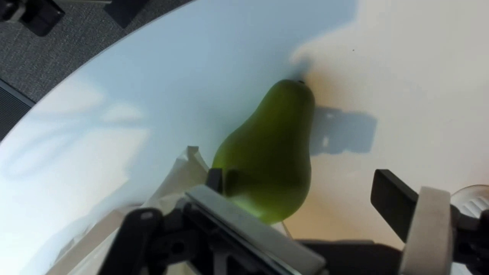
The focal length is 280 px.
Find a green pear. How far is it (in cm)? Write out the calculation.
Position in the image: (262, 155)
Edge pixels: (244, 122), (310, 180)
Size in the image = sqrt((310 - 244)**2 + (180 - 122)**2) = 88 px
Physical size ~ 5.4 cm
Depth = focal length * physical size / size in the image = 280 * 5.4 / 88 = 17.2 cm
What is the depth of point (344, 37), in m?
0.18
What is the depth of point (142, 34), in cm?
17.8
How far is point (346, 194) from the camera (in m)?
0.24
